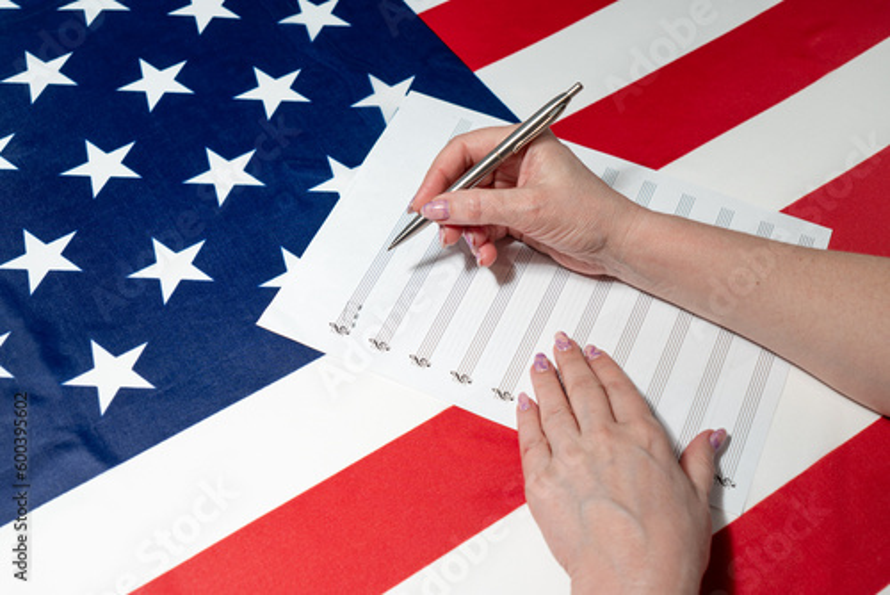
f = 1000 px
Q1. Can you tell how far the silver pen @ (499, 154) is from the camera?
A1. 56.7 cm

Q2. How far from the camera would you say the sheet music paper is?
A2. 59.2 cm

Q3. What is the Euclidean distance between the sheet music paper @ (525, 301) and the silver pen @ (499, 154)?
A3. 8.9 cm

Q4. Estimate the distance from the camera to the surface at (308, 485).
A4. 53.9 cm

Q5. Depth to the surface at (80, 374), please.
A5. 56.3 cm

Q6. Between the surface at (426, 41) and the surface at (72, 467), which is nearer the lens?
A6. the surface at (72, 467)

